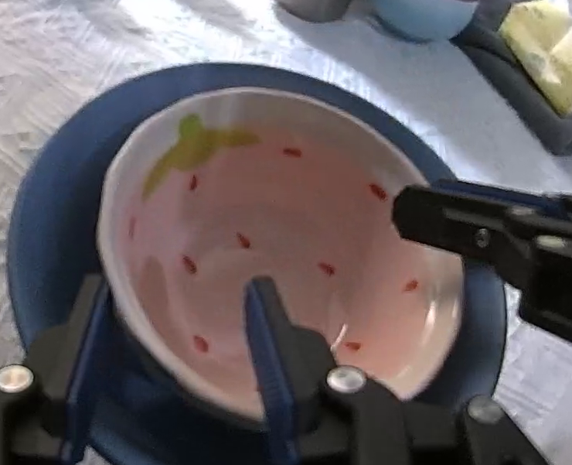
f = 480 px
which of the spot at 156,94 and the spot at 185,52 does the camera see from farther away
Return JSON. -> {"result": "spot at 185,52"}
Please identify which of the spot at 413,270 and the spot at 464,21 is nearest the camera. Return JSON. -> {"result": "spot at 413,270"}
i need the depth for the spot at 491,244
(in cm) Return JSON. -> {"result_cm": 12.7}
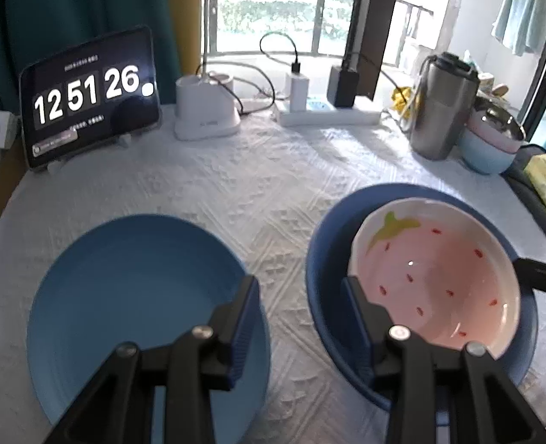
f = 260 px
which of the spot at 309,235 and the spot at 329,25 does the camera see from farther away
Return JSON. -> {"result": "spot at 329,25"}
Please identify which of the spot at 158,150 and the spot at 112,257 is nearest the camera. Return JSON. -> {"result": "spot at 112,257"}
i need the depth for the spot at 272,413
(in cm) Return JSON. -> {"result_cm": 14.6}
